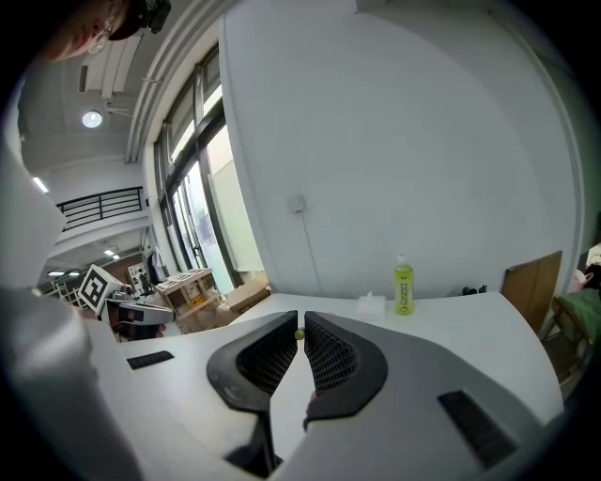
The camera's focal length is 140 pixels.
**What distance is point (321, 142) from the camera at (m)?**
0.585

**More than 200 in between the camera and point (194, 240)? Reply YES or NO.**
NO

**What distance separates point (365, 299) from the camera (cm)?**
48.8

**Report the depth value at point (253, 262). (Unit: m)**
1.445

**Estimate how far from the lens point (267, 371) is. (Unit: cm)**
6.4

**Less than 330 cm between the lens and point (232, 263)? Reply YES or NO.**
YES

